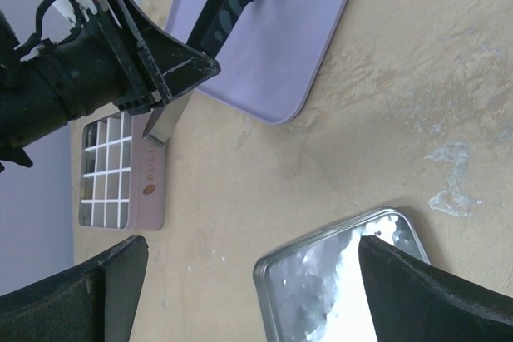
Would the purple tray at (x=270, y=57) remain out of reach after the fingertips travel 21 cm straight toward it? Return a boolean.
True

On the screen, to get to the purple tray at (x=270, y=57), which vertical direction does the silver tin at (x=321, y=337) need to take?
up

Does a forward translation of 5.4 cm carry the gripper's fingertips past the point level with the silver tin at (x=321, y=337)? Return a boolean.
True

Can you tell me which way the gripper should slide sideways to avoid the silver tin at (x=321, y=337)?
left

